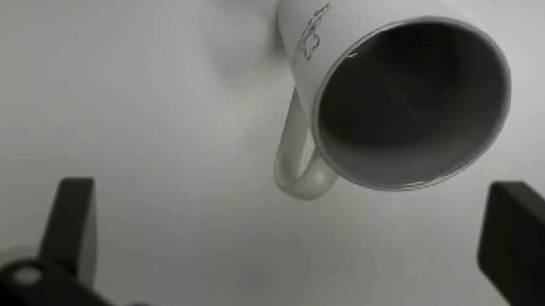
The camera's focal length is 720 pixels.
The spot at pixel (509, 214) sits 15.8 centimetres from the camera.
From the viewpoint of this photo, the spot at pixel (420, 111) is 37.1 centimetres away.
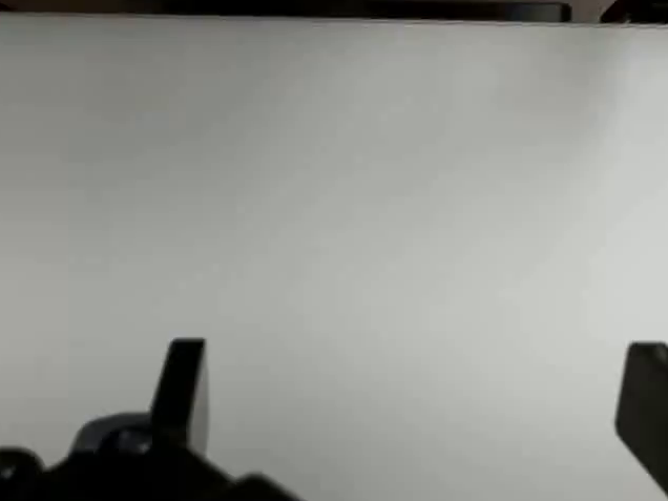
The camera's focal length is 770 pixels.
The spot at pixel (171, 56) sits 47.3 centimetres from the camera.
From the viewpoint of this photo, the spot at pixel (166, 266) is 48.9 centimetres away.
